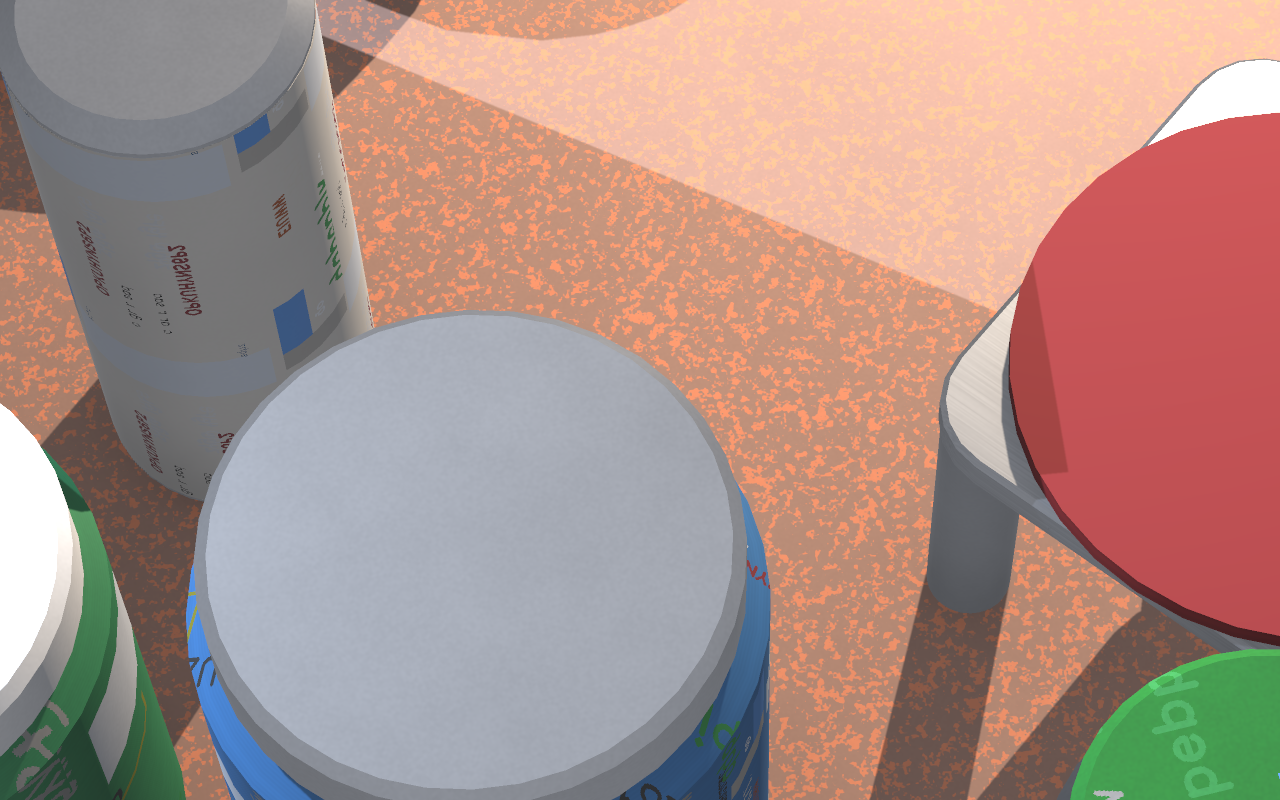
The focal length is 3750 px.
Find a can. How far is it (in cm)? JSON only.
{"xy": [189, 206], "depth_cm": 62.0}
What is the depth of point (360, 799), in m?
0.532
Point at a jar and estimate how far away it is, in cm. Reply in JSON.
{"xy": [481, 578], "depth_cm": 54.2}
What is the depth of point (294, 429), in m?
0.555
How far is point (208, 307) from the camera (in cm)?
65.0
